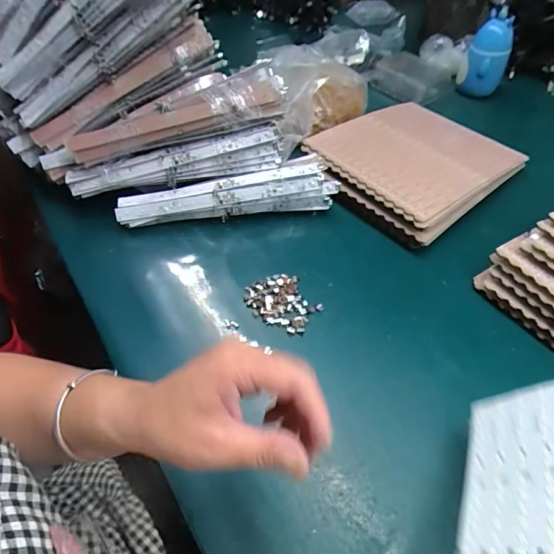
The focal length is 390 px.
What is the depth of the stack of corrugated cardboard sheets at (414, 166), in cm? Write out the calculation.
Opposite edges: (301, 146), (527, 160)
Physical size ≈ 36.9 cm
Size in pixels = √((527 − 301)² + (160 − 146)²) = 226 px
Distance from the camera = focal length × physical size / size in pixels = 390 × 36.9 / 226 = 63.7 cm
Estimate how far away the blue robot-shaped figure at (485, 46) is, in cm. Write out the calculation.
Opposite edges: (505, 5), (476, 97)
Physical size ≈ 19.6 cm
Size in pixels = √((505 − 476)² + (97 − 5)²) = 96 px
Distance from the camera = focal length × physical size / size in pixels = 390 × 19.6 / 96 = 79.6 cm
